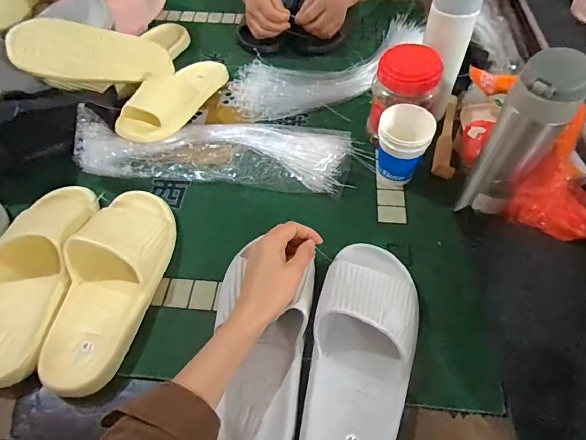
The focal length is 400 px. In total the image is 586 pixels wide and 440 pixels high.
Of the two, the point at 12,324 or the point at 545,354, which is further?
the point at 12,324

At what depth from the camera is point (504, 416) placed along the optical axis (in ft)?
1.352

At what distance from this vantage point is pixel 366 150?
2.113 feet

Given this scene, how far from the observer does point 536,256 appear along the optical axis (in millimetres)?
480

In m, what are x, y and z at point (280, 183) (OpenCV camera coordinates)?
(-0.018, -0.053, 0.592)

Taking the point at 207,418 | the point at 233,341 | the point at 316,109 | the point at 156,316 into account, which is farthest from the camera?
the point at 316,109

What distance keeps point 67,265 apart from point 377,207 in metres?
0.415

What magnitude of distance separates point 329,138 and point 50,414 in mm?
479

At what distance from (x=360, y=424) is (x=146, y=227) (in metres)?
0.344

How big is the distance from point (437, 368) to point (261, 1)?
2.302 feet

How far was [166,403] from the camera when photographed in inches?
13.91

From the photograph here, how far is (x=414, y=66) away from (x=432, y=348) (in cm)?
37.2

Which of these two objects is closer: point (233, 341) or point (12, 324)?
point (233, 341)

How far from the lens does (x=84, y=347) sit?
0.453 metres

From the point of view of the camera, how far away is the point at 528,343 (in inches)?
17.12

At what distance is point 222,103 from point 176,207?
24.4 cm

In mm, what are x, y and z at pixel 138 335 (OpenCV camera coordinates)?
(-182, 136, 476)

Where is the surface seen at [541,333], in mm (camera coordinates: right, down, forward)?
(265, 122, 433)

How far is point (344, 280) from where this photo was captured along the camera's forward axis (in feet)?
1.486

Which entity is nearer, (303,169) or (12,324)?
(12,324)

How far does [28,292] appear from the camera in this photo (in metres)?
0.490

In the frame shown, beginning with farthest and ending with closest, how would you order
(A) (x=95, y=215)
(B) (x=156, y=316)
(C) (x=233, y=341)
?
(A) (x=95, y=215) > (B) (x=156, y=316) > (C) (x=233, y=341)

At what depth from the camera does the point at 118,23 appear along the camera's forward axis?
80.2 cm
